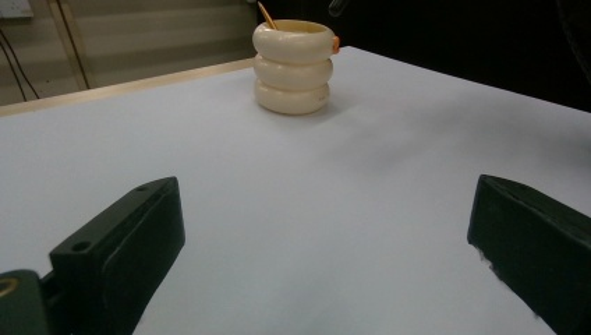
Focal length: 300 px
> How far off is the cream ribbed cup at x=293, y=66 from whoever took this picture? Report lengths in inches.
About 13.9 in
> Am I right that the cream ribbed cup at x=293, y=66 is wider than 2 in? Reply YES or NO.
YES
